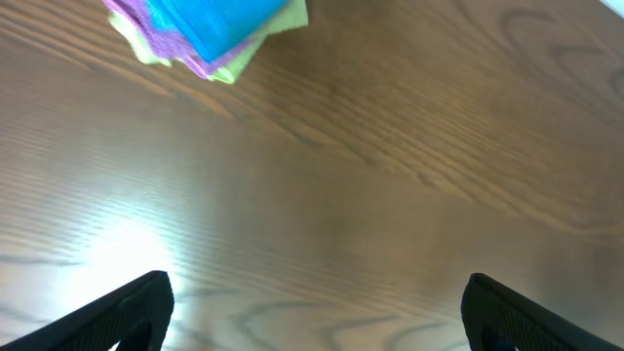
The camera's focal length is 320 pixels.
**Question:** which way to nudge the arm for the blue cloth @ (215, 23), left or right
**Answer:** left

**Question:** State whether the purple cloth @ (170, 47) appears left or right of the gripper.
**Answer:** left

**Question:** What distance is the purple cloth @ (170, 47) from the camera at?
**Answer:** 9.0 inches

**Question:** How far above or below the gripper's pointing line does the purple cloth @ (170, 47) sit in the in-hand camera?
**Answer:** up 2.2 inches

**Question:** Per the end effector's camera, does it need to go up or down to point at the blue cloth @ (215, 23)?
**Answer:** up

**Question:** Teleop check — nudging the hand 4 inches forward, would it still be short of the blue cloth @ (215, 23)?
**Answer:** yes

